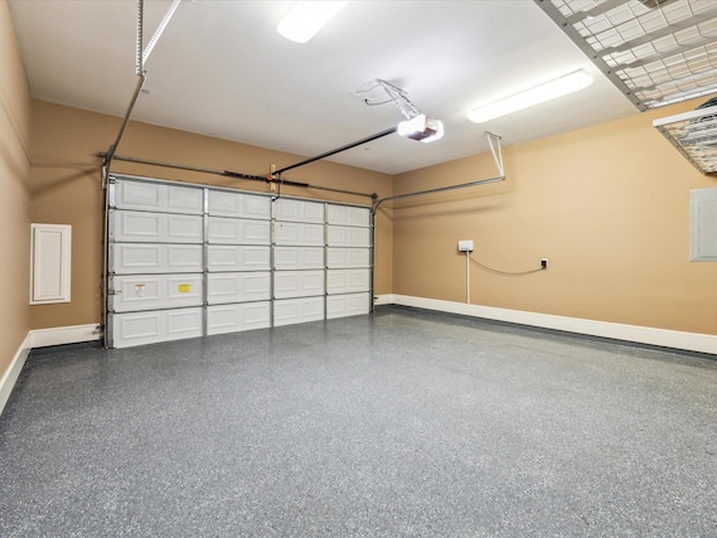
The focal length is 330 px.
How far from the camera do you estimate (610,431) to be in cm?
227

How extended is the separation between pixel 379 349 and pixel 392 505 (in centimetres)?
270

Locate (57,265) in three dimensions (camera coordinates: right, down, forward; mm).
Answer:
(-3661, -45, 3891)

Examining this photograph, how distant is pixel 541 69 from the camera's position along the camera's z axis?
3388 millimetres

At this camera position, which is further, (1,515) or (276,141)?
(276,141)

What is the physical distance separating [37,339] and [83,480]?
3257 millimetres

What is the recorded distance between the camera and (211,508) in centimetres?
148

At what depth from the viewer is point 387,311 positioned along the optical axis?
7220mm

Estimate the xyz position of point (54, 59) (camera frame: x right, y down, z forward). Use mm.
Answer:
(-2904, -1997, 3060)

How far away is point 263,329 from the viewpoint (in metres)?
5.49

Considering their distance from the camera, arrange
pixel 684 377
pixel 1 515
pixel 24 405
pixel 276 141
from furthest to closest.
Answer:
1. pixel 276 141
2. pixel 684 377
3. pixel 24 405
4. pixel 1 515

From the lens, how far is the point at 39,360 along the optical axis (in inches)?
139

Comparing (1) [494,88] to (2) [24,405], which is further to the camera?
(1) [494,88]

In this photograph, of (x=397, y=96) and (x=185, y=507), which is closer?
(x=185, y=507)

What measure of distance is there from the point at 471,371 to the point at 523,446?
1.40 meters

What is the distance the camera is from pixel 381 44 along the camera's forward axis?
9.64 ft

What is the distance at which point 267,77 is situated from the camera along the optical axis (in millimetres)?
3462

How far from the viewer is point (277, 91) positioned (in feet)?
12.4

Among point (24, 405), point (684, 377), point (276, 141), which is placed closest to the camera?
point (24, 405)

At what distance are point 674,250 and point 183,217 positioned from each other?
6.49 metres

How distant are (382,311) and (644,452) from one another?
5.33 metres

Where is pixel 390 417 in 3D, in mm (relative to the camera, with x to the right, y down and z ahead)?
(221, 1067, 2391)

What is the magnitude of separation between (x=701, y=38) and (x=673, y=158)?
3.78 meters
